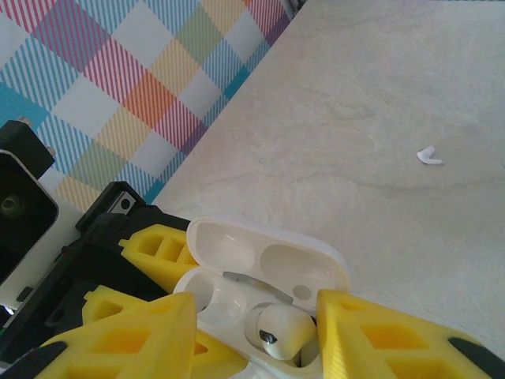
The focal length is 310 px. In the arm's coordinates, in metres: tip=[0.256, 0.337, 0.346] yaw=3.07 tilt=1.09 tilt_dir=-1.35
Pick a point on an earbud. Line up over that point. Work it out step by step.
Earbud: at (285, 328)
Spot straight below the gripper: (260, 309)
Offset right in the picture: about 0.008 m
Offset up in the picture: about -0.006 m
Picture right, in the arm's axes = (cos(yaw), sin(yaw)) = (cos(3.07), sin(3.07)) = (-0.997, 0.072)
Picture up, in the arm's axes = (-sin(yaw), cos(yaw)) = (-0.072, -0.997)
Move = offset right * picture right + offset up * picture up = 0.008 * (-0.997, 0.072) + (-0.006) * (-0.072, -0.997) = (-0.008, 0.007) m
Target = tip + move = (0.256, 0.337) + (-0.008, 0.007) = (0.248, 0.344) m
Length of the move = sqrt((-0.008)^2 + 0.007^2) = 0.011 m
Already lined up (within 0.02 m)? 0.011 < 0.02, so yes
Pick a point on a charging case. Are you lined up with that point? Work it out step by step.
Charging case: at (256, 264)
Spot straight below the gripper: (260, 309)
Offset right in the picture: about -0.002 m
Offset up in the picture: about 0.014 m
Picture right, in the arm's axes = (cos(yaw), sin(yaw)) = (cos(3.07), sin(3.07)) = (-0.997, 0.072)
Picture up, in the arm's axes = (-sin(yaw), cos(yaw)) = (-0.072, -0.997)
Move = offset right * picture right + offset up * picture up = -0.002 * (-0.997, 0.072) + 0.014 * (-0.072, -0.997) = (0.001, -0.014) m
Target = tip + move = (0.256, 0.337) + (0.001, -0.014) = (0.257, 0.323) m
Length of the move = sqrt(0.001^2 + (-0.014)^2) = 0.014 m
Lined up (within 0.02 m)? 0.014 < 0.02, so yes
